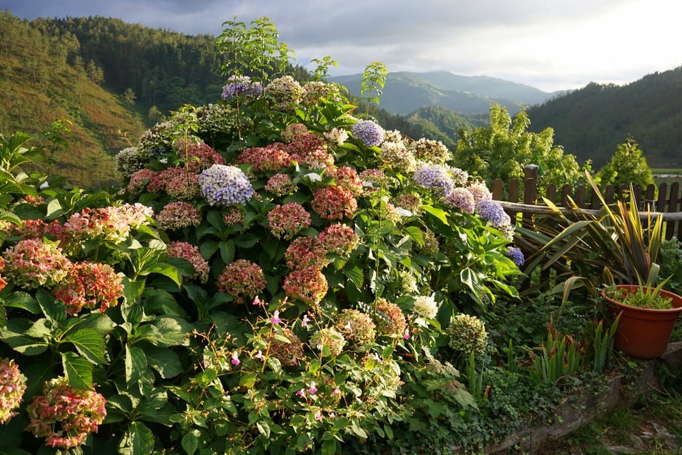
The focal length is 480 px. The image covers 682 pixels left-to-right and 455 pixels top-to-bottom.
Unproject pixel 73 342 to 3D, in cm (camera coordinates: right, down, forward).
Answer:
(-90, 39, 161)

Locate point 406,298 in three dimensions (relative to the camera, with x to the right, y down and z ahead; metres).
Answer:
(0.36, 0.39, 2.63)

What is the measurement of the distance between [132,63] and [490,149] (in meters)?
76.1

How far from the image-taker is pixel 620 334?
3.32 meters

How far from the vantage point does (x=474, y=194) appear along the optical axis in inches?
141

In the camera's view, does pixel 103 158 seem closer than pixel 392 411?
No

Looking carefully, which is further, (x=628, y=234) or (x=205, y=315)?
(x=628, y=234)

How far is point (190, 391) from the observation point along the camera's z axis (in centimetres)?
189

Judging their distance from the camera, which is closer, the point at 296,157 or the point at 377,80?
the point at 296,157

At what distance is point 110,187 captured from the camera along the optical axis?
3.48m

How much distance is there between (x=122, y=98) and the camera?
72.7 m

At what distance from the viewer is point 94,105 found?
6624 cm

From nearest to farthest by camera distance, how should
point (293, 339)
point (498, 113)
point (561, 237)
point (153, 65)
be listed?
1. point (293, 339)
2. point (561, 237)
3. point (498, 113)
4. point (153, 65)

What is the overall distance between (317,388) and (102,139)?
64413mm

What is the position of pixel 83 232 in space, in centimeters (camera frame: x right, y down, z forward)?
(-98, 2, 181)

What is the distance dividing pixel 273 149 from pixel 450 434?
1.81 m

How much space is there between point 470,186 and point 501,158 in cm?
684

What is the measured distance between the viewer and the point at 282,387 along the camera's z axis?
2.03 meters

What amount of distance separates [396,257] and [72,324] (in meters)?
1.50

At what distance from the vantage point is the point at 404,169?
10.4 ft

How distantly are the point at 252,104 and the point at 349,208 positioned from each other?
5.06ft

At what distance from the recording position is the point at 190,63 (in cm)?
7108

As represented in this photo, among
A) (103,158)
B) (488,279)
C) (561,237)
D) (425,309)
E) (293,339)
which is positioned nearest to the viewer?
(293,339)
